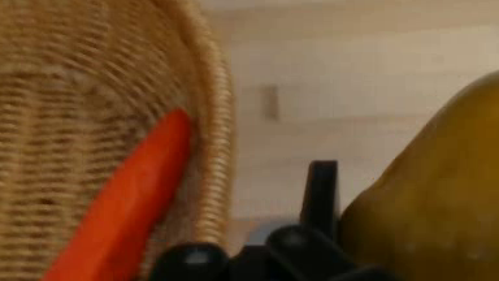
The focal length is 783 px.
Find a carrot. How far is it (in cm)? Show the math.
Location: (92, 262)
Endpoints: (76, 234), (137, 275)
Span in pixels = √((137 - 76)² + (275 - 234)²) = 73 px
Real span ≈ 3.1 cm
Distance = focal length · real span / span in pixels = 783 · 3.1 / 73 = 33.3 cm
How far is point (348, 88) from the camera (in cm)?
39.2
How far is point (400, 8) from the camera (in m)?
0.415
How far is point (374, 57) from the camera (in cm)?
40.0
